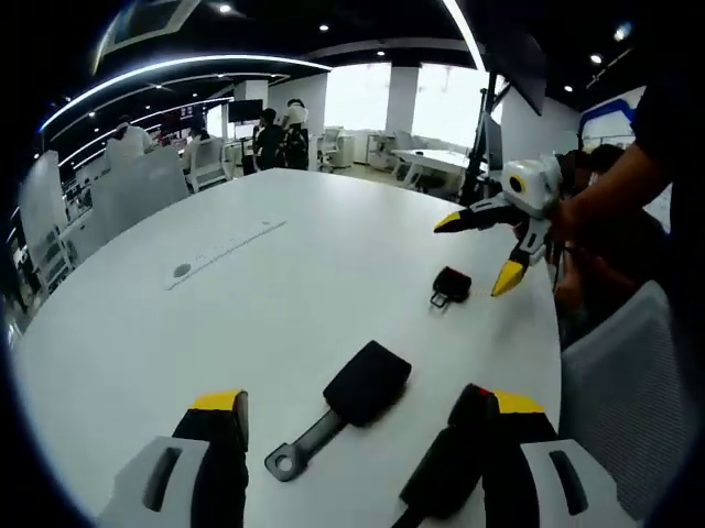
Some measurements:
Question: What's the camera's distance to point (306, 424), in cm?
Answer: ~18.3 cm.

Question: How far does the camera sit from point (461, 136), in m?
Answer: ~3.306 m.

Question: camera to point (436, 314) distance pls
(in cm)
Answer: ~30.7 cm.

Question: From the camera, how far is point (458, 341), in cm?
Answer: ~27.0 cm.

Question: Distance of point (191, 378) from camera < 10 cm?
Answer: No.

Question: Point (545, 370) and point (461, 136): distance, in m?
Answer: ~4.340 m.

